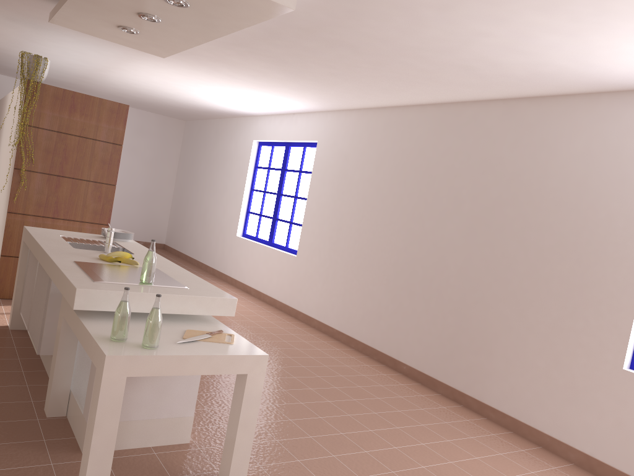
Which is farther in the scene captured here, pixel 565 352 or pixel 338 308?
pixel 338 308

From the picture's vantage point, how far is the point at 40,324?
11.2ft

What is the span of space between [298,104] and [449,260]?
9.21 feet

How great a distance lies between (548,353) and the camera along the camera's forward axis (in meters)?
3.90

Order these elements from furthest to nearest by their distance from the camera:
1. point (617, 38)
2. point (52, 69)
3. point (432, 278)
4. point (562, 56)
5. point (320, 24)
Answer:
point (52, 69) > point (432, 278) > point (320, 24) > point (562, 56) > point (617, 38)

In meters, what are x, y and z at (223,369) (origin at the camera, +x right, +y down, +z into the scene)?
(-0.41, 0.58, 2.44)

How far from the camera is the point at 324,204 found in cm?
639

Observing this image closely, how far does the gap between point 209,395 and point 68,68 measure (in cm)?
519

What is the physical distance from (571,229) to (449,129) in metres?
1.52

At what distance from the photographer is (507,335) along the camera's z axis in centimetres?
419

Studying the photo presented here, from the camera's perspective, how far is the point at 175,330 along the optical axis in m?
2.69

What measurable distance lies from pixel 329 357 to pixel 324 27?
293 cm

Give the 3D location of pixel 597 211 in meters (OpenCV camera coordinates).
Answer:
(1.91, -0.18, 3.73)

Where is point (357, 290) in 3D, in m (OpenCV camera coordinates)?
(0.42, 0.54, 5.71)

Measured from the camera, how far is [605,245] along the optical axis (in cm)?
366

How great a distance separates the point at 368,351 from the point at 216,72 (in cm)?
317

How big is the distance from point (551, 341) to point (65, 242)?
11.4ft

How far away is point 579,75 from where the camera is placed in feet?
11.5

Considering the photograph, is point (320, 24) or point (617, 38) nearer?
point (617, 38)

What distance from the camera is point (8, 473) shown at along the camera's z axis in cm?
235

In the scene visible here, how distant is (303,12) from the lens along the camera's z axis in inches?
131

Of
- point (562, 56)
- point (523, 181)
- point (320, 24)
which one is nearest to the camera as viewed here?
point (562, 56)

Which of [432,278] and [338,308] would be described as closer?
[432,278]
